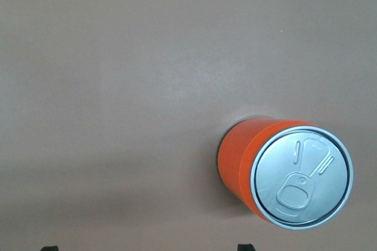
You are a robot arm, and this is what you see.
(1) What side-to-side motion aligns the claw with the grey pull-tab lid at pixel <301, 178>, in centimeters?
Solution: I need to move sideways to line up with the grey pull-tab lid at pixel <301, 178>, and the move is 22 centimeters to the right.
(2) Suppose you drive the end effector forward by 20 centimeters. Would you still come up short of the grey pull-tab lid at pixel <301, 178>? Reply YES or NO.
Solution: YES
